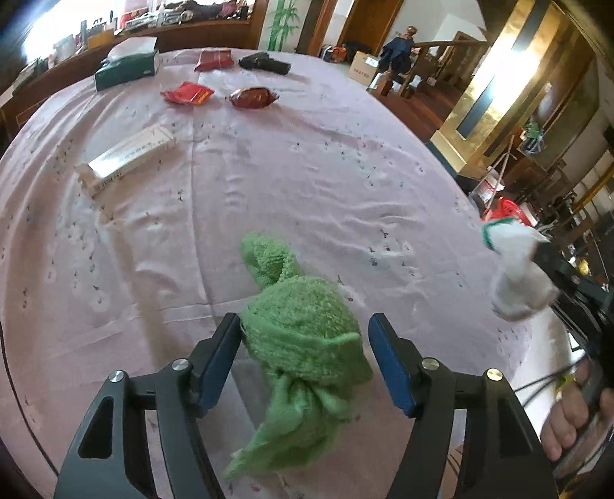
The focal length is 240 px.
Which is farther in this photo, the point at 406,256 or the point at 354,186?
the point at 354,186

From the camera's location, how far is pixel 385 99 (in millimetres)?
2384

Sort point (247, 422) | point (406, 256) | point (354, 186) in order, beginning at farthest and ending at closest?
point (354, 186)
point (406, 256)
point (247, 422)

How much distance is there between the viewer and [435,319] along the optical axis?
18.5 centimetres

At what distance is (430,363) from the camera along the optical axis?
0.071 meters

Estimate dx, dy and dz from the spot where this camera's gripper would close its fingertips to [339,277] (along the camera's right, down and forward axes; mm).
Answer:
(27, -17, 55)

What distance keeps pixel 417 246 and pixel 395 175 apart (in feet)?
0.360

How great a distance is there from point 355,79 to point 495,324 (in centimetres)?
373.5

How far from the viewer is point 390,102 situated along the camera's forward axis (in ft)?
7.670

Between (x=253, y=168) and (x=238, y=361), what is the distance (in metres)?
0.179

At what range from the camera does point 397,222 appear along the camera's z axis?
0.234 m

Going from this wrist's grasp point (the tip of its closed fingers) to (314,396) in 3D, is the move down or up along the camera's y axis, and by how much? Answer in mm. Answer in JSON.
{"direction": "down", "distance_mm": 29}

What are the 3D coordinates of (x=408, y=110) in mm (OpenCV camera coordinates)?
(1203, -1699, 2198)

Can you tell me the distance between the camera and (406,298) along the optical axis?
0.190m

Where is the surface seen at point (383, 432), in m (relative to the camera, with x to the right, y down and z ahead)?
(0.056, 0.127, 0.127)

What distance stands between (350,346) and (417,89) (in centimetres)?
351.3

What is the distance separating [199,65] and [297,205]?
442mm

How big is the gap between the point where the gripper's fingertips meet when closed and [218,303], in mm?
63

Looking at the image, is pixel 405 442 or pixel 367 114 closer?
pixel 405 442

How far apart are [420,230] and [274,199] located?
0.158 metres

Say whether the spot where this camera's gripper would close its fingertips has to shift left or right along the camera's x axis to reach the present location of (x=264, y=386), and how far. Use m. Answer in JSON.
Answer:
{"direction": "left", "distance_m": 0.026}

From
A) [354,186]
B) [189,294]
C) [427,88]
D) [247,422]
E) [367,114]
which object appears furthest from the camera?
[427,88]

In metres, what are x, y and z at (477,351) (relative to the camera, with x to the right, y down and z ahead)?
(0.169, 0.095, 0.172)

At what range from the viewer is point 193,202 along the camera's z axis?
0.188 m

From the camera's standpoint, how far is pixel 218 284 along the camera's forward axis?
0.159m

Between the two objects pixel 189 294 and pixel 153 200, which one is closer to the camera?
pixel 189 294

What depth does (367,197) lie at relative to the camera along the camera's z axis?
0.242 m
